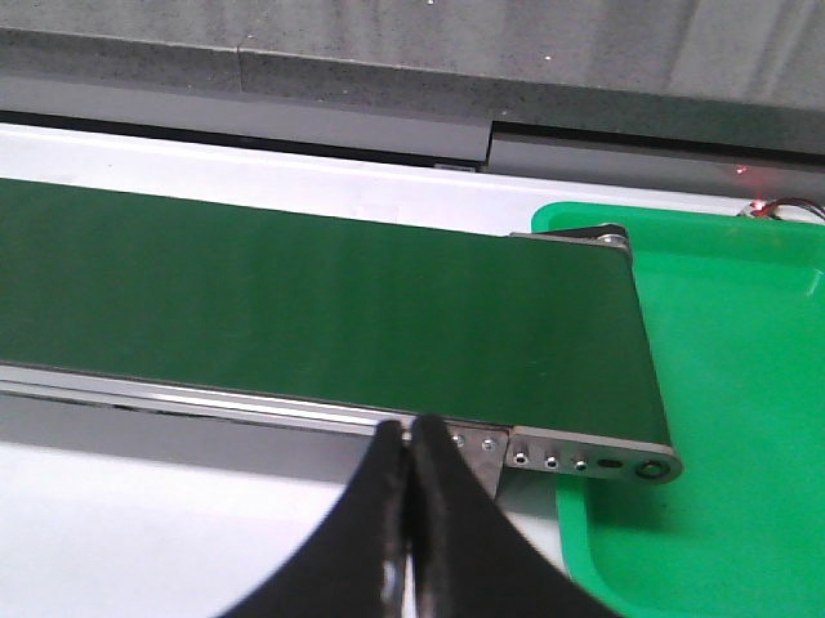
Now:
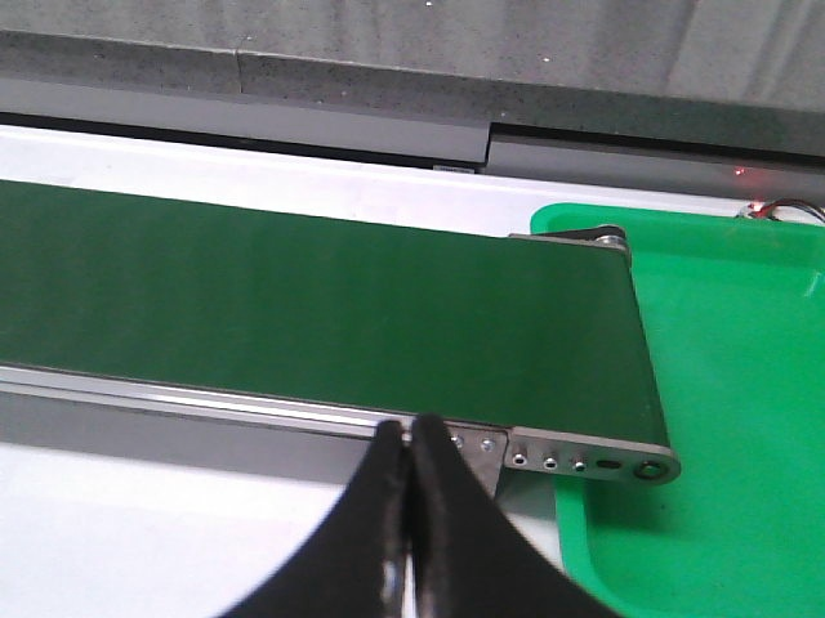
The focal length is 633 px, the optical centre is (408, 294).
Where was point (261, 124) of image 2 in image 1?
[262, 122]
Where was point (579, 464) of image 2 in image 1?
[580, 463]
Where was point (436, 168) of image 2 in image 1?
[437, 166]
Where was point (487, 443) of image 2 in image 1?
[489, 442]
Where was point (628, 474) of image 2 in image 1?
[630, 473]
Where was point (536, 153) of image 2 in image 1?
[538, 152]
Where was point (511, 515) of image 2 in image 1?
[511, 515]
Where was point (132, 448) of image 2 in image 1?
[133, 447]
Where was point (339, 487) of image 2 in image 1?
[340, 486]
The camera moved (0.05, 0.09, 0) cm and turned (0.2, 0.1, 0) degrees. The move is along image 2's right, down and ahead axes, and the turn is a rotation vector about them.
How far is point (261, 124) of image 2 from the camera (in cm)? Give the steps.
Match in image 1: (262, 122)
Lens distortion: small
Corrected for the turn = (262, 122) rotated by (-0.2, -0.1, 0) degrees = (261, 124)
Parallax in x = 261 - 261 = 0 px, too small to triangulate
Depth: about 58.4 cm
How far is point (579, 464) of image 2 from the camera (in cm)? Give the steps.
Match in image 1: (580, 463)
Lens distortion: small
Corrected for the turn = (580, 463) rotated by (-0.2, -0.1, 0) degrees = (579, 465)
Parallax in y = 465 - 464 = 1 px, too small to triangulate
Depth: about 30.0 cm
